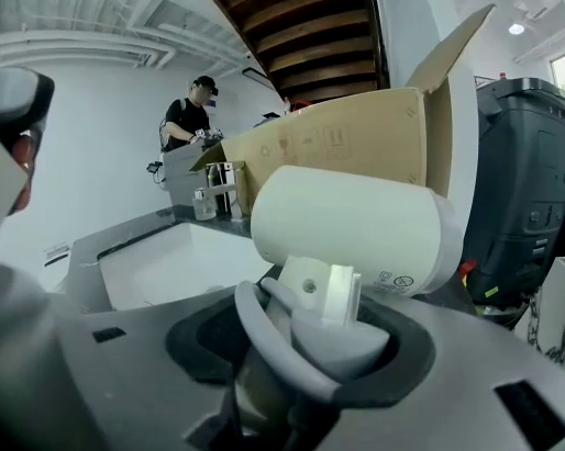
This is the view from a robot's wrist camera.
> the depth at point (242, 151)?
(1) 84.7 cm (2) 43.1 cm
2
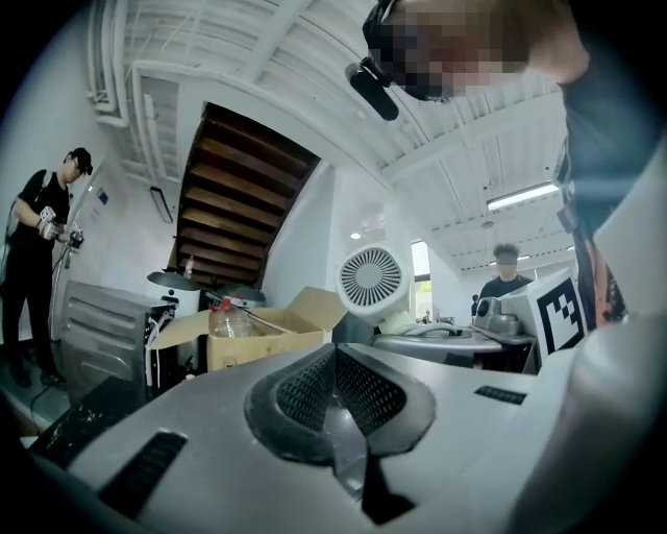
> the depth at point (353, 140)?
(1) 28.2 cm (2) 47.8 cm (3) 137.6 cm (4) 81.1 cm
3
